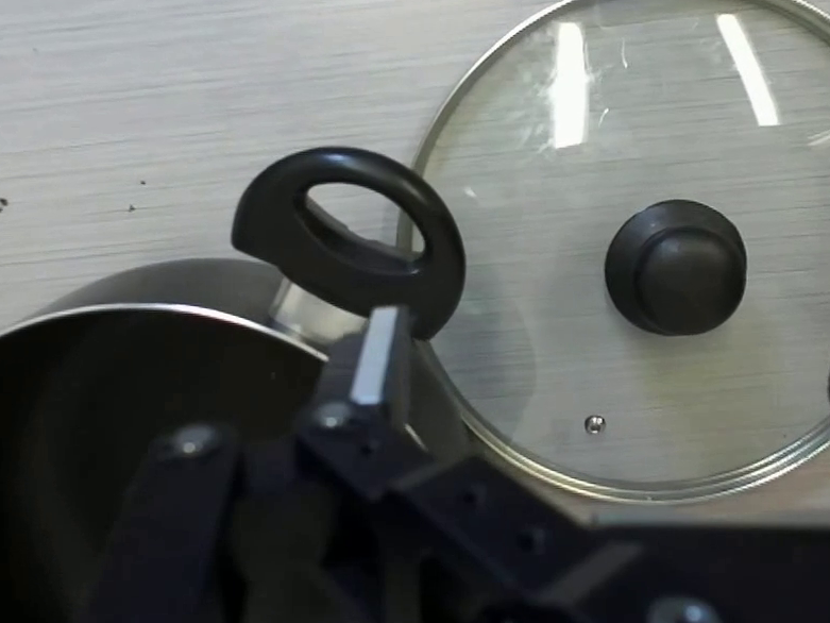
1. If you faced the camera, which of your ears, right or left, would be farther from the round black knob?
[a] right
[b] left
[a]
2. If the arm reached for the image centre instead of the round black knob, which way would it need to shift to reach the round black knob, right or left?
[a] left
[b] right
[b]
